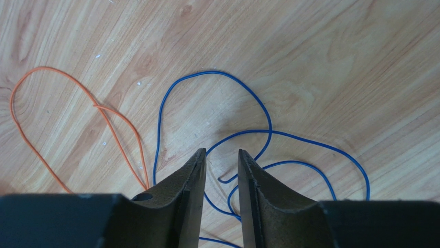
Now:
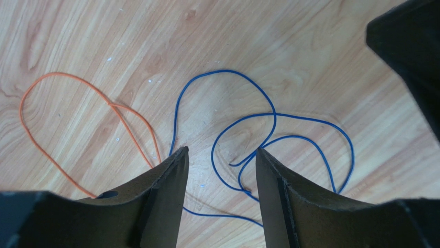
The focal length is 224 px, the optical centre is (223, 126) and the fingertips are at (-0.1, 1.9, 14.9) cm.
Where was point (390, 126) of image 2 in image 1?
[423, 163]
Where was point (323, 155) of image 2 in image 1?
[332, 189]
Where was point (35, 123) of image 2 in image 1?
[25, 118]
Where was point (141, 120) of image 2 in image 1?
[128, 126]
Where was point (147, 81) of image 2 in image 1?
[136, 83]
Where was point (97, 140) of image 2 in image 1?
[84, 142]
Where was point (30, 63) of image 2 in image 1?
[21, 55]
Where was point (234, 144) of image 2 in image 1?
[227, 164]
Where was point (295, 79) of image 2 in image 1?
[304, 95]
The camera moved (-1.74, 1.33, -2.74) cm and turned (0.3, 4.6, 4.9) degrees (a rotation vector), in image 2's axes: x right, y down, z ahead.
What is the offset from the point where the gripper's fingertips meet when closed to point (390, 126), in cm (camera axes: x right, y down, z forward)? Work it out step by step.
In image 1: (423, 163)
Lens distortion: small
Without the rotation = (423, 163) rotated by (-0.3, -4.6, -4.9) degrees = (395, 146)
Shift in y = 146 - 126 = 20 px
Pixels from centre = 146 - 126 = 20 px
Depth = (focal length * move down - pixels from centre * move ahead) / shift = (224 * 1.33 - 20 * (-2.74)) / 20 = (297.92 - (-54.8)) / 20 = 352.72 / 20 = 17.6 cm
Right of the camera ≈ 13.3 cm
Down from the camera ≈ 0.0 cm
From the fingertips = (right, down, depth) - fingertips = (13.3, 0.0, 17.6) - (-0.1, 1.9, 14.9) = (13.4, -1.9, 2.7) cm
Between the fingers? no
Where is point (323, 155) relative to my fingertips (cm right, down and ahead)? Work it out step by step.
In image 1: (332, 189)
Lens distortion: small
Without the rotation = (332, 189) rotated by (-0.3, -4.6, -4.9) degrees = (315, 180)
Shift in y = 180 - 155 = 25 px
Pixels from centre = 180 - 126 = 54 px
Depth = (focal length * move down - pixels from centre * move ahead) / shift = (224 * 1.33 - 54 * (-2.74)) / 25 = (297.92 - (-147.96)) / 25 = 445.88 / 25 = 17.8 cm
Right of the camera ≈ 8.1 cm
Down from the camera ≈ 2.4 cm
From the fingertips = (right, down, depth) - fingertips = (8.1, 2.4, 17.8) - (-0.1, 1.9, 14.9) = (8.2, 0.5, 2.9) cm
Between the fingers? no
